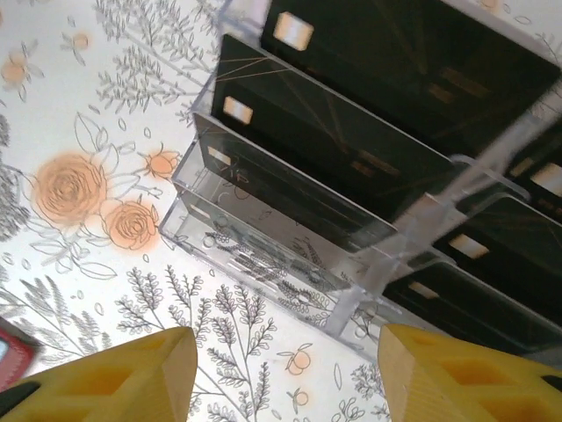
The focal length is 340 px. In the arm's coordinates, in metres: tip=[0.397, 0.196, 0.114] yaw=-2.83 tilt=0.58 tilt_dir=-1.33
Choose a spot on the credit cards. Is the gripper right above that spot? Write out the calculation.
Credit cards: pixel (325, 145)
Spot straight below the gripper: (277, 300)
Error right in the image ≈ 0.016 m
Error up in the image ≈ 0.062 m
Image right, in the arm's axes = (cos(yaw), sin(yaw)) = (cos(-2.83), sin(-2.83)) = (-0.952, -0.307)
Image up, in the arm's axes = (-sin(yaw), cos(yaw)) = (0.307, -0.952)
Move = error right × image right + error up × image up = 0.016 × (-0.952, -0.307) + 0.062 × (0.307, -0.952) = (0.004, -0.064) m
Target = tip + move = (0.397, 0.196) + (0.004, -0.064) = (0.401, 0.132) m
Length of the move = √(0.004² + (-0.064)²) = 0.064 m
Lined up (within 0.02 m)? 0.064 ≥ 0.02, so no
